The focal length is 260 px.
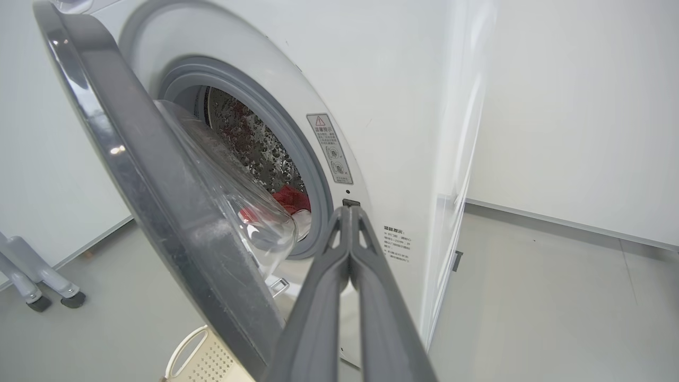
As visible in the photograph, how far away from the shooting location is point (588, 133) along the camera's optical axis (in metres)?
0.555

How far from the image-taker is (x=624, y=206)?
0.584m

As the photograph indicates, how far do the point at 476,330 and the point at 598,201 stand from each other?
0.437m

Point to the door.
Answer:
[159, 186]

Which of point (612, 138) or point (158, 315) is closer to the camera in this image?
point (612, 138)

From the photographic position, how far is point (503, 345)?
0.555 metres

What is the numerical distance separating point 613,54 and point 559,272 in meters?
0.516

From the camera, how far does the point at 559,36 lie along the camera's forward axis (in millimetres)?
498

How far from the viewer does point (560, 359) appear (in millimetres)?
515

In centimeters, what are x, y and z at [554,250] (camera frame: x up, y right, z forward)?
(-11.6, 63.2, 74.2)

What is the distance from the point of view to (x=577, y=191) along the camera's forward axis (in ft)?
2.055

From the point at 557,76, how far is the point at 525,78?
0.059 metres

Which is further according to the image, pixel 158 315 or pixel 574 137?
pixel 158 315

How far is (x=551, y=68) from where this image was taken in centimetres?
53.1

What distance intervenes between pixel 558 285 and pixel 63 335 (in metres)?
1.364

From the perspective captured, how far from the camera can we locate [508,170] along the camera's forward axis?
0.697 meters

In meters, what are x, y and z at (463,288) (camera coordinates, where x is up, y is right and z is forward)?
(-0.206, 0.334, 0.685)
